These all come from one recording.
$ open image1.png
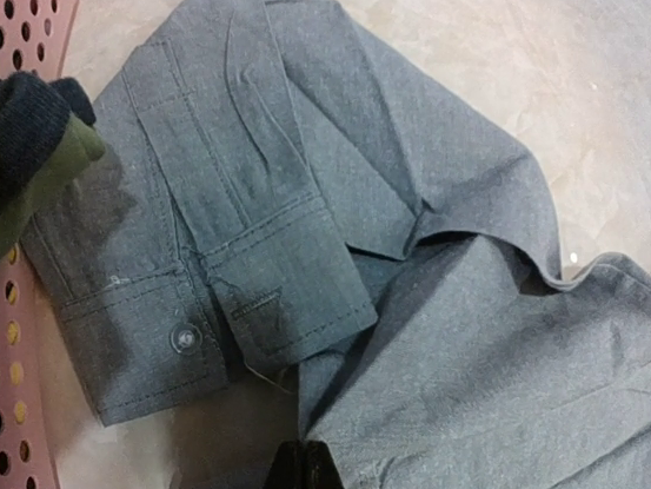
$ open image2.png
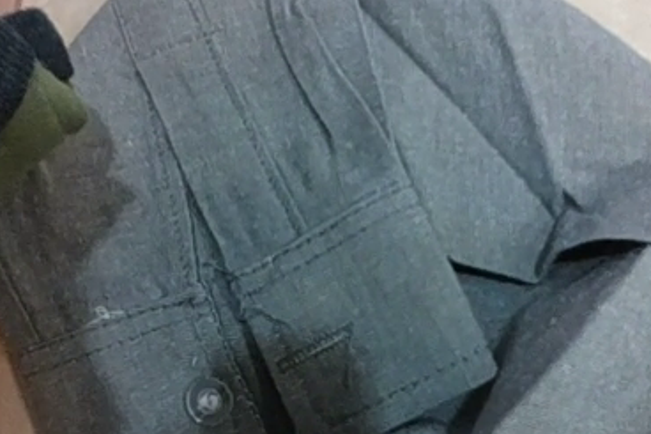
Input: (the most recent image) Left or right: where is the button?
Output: Left
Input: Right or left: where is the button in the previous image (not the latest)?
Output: Left
